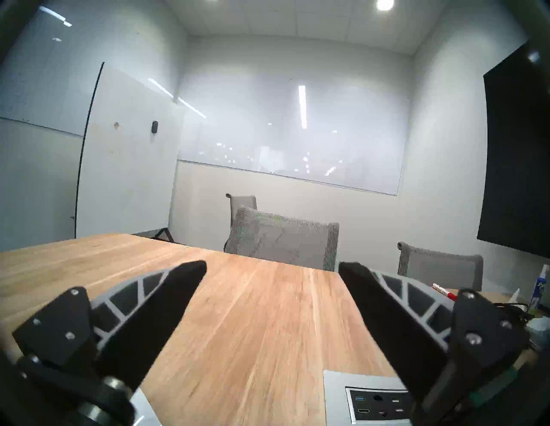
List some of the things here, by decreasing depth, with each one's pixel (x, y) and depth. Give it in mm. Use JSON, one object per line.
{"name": "wall-mounted whiteboard", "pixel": [337, 114], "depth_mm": 2435}
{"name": "gray mesh chair", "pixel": [250, 201], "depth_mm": 1919}
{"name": "white mobile whiteboard", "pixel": [132, 138], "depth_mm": 1860}
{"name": "gray mesh chair", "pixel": [255, 233], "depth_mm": 912}
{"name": "gray mesh chair", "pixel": [428, 267], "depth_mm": 798}

